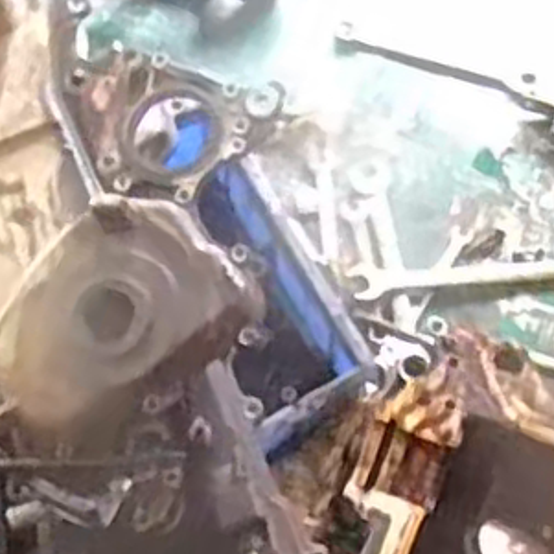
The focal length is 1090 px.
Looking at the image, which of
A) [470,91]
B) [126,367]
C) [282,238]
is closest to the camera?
[126,367]

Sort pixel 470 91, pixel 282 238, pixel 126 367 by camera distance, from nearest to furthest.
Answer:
1. pixel 126 367
2. pixel 282 238
3. pixel 470 91

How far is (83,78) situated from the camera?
0.859 meters

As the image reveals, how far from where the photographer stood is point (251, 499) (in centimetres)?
76.1

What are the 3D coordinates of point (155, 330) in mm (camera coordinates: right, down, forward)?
(-85, 37, 768)

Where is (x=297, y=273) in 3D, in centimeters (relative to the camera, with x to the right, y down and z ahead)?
(1.8, -0.3, 96.6)

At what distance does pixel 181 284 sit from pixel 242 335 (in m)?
0.056

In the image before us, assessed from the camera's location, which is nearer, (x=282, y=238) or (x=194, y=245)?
(x=194, y=245)

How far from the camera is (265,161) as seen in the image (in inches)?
42.12

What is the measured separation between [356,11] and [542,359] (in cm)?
41.4

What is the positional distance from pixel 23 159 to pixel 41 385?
0.172m

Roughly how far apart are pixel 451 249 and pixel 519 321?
8.9cm

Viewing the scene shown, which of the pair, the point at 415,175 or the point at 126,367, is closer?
the point at 126,367

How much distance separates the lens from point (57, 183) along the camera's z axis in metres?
0.806

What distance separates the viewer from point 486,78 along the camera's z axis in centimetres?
109.8

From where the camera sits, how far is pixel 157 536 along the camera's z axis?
0.768m

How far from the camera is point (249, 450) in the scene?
0.787 metres

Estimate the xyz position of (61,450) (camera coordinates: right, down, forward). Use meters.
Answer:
(-0.151, 0.121, 0.774)

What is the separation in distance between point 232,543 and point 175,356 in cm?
13.3

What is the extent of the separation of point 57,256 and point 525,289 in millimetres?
445

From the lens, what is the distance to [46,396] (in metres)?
0.778

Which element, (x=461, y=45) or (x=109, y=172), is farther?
(x=461, y=45)

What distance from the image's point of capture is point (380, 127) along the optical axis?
3.518 ft
